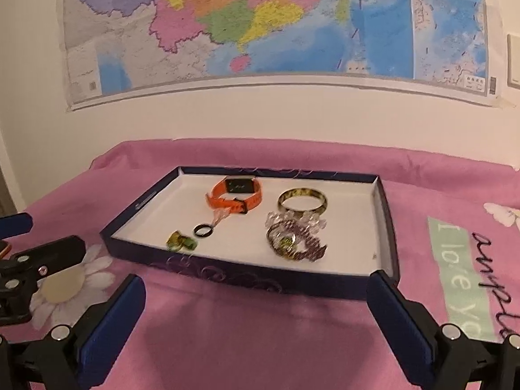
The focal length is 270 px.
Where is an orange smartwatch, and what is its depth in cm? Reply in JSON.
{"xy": [229, 184], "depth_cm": 37.6}
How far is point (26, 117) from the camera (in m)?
0.704
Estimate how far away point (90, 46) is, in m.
0.483
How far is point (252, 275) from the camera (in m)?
0.220
